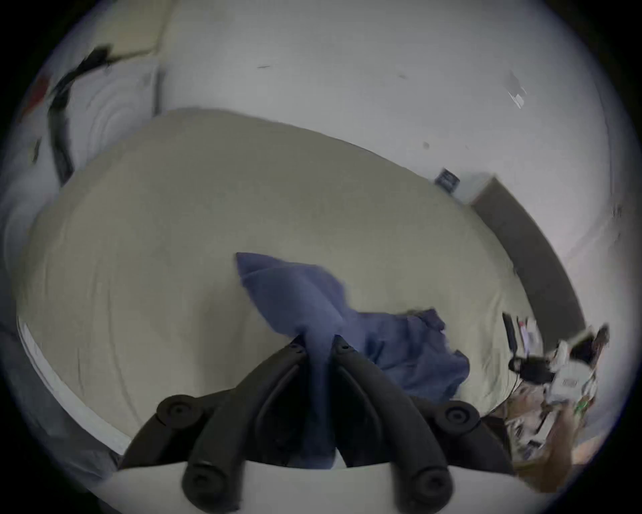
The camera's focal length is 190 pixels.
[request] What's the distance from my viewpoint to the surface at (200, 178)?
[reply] Roughly 359 mm
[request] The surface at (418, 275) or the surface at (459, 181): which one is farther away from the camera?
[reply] The surface at (459, 181)
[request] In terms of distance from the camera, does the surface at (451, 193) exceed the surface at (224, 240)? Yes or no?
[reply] Yes
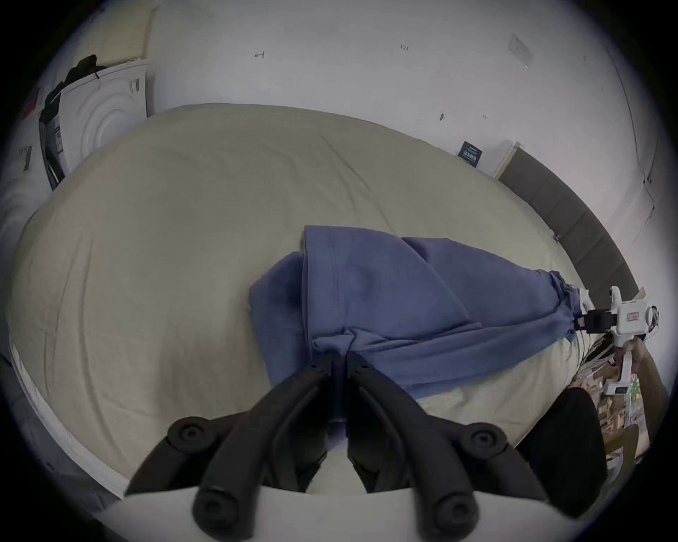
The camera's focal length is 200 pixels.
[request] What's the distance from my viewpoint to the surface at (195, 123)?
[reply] Roughly 357 mm
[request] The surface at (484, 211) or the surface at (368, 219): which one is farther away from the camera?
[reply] The surface at (484, 211)
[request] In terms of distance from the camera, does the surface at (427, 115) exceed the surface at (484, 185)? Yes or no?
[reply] Yes
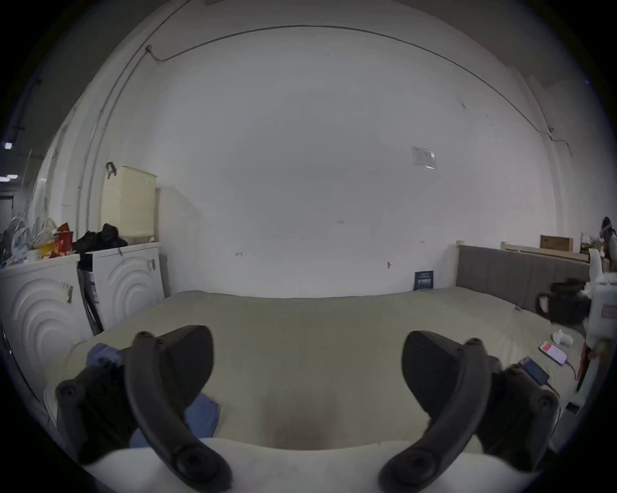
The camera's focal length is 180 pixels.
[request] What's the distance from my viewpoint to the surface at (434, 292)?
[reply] Roughly 1012 mm
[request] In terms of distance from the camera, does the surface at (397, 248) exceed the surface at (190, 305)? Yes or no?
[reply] Yes
